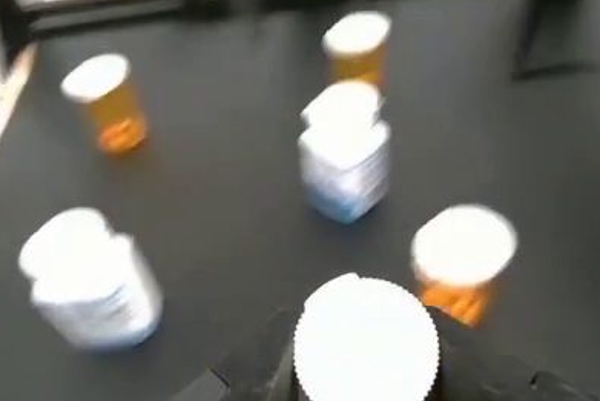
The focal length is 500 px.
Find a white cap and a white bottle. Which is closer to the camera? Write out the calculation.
White cap: at (367, 344), depth: about 9.0 cm
White bottle: at (342, 143), depth: about 32.0 cm
Compare the depths: 9.0 < 32.0
Closer: white cap
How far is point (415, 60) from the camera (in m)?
0.487
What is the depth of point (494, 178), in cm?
37.9
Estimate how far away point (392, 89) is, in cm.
46.1
